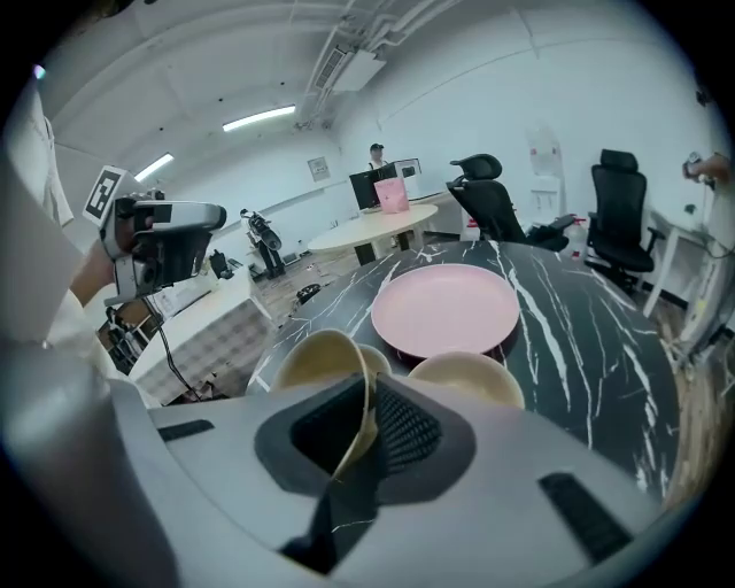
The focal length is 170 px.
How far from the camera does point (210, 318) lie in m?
0.55

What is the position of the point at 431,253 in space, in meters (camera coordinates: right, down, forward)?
(0.201, -0.124, 0.539)

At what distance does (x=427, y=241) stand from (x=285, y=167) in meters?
3.79

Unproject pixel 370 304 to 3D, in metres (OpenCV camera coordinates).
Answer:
(0.003, 0.031, 0.394)

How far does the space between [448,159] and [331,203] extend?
10.775 feet

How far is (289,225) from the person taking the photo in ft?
13.32

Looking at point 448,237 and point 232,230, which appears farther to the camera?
point 232,230

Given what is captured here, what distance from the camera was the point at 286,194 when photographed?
12.206ft

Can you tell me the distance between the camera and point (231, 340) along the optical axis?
56.8 cm

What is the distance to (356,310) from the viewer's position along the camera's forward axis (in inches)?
15.40

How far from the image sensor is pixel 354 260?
3.00 m

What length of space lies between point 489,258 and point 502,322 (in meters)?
0.26

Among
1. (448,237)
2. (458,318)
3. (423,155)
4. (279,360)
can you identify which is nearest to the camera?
(458,318)

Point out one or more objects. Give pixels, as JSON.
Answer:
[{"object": "held bowl", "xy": [318, 357]}]

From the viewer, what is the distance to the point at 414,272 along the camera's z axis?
391mm

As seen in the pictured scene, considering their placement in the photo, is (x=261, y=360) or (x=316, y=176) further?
(x=316, y=176)

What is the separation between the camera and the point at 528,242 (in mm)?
777

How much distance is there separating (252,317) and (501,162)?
2439 mm
